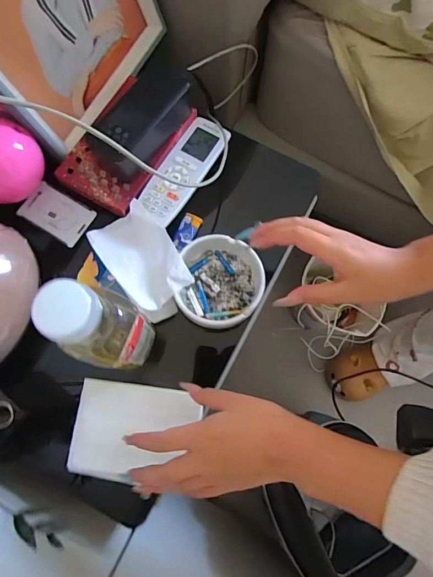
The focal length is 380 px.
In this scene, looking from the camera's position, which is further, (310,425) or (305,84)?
(305,84)

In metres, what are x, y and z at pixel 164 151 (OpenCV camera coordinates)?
(-0.065, -0.170, 0.476)

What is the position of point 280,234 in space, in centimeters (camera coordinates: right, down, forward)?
(5.7, -4.8, 34.2)

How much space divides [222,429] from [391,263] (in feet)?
0.656

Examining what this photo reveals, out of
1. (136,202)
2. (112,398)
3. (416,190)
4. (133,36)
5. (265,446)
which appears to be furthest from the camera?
(416,190)

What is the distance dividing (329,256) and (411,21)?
1.133 ft

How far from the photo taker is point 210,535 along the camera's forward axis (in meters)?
0.579

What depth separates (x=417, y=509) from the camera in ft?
0.753

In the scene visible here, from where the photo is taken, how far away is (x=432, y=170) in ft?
1.811

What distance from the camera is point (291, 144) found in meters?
0.711

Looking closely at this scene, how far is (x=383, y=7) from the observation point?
0.465 m

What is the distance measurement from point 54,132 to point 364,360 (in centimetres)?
73.4

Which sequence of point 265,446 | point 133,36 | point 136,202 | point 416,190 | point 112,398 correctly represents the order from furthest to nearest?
point 416,190
point 133,36
point 136,202
point 112,398
point 265,446

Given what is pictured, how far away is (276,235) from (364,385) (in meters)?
0.616

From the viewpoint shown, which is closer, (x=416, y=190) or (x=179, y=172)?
(x=179, y=172)

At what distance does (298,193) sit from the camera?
2.554 ft

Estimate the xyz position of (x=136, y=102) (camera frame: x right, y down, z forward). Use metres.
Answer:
(-0.093, -0.217, 0.446)

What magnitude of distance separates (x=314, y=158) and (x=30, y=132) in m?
0.486

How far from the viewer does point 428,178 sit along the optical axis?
0.562 m

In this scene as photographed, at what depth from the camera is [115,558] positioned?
0.408 metres

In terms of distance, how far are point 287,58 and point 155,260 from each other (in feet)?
1.303

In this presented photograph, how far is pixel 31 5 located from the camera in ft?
1.299
